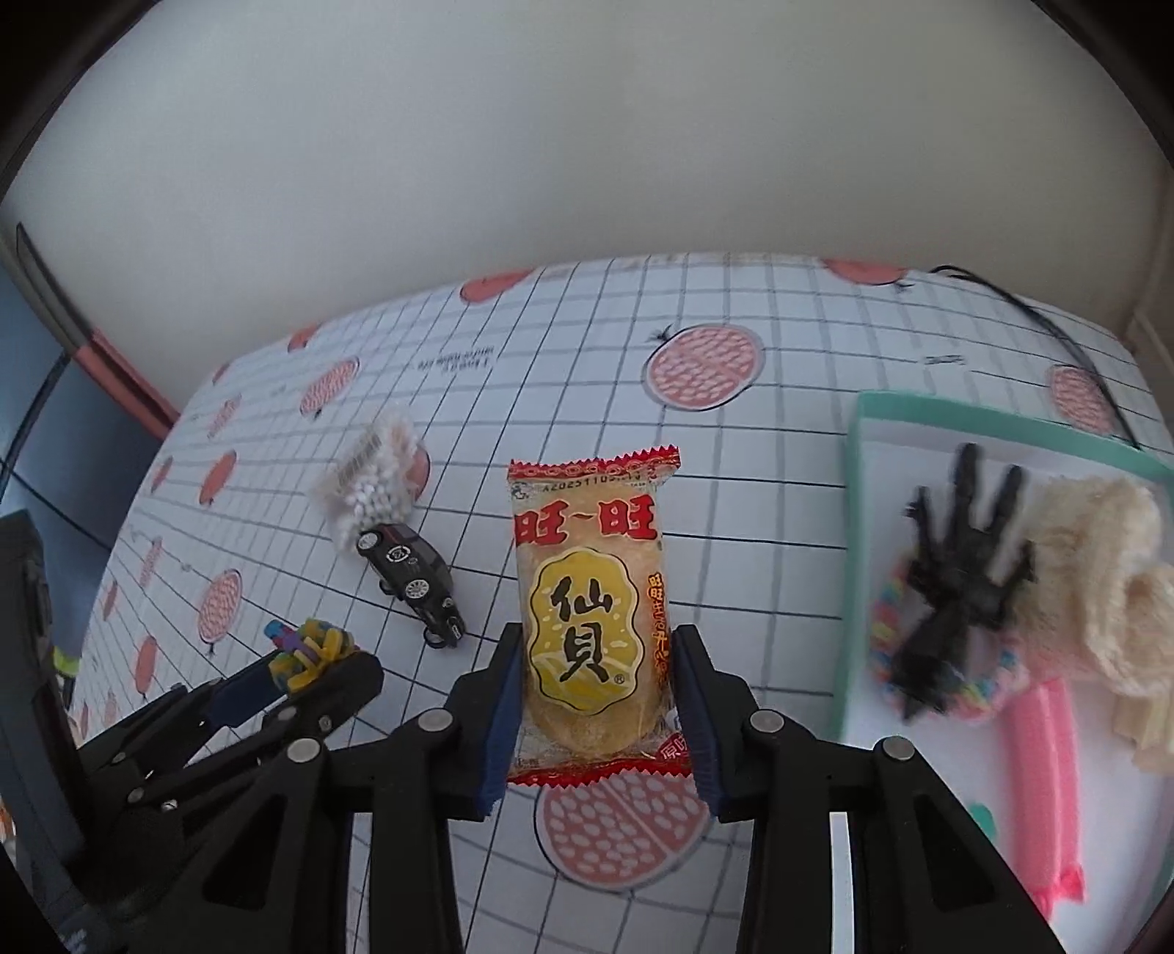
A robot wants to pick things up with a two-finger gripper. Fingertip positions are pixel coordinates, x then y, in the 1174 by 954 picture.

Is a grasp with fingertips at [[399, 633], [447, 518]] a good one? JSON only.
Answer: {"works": true}

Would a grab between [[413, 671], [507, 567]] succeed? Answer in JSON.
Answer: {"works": true}

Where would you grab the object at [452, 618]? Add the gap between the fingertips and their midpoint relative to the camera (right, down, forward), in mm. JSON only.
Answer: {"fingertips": [[401, 622], [465, 543]], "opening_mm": 48, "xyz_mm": [-75, 30, 197]}

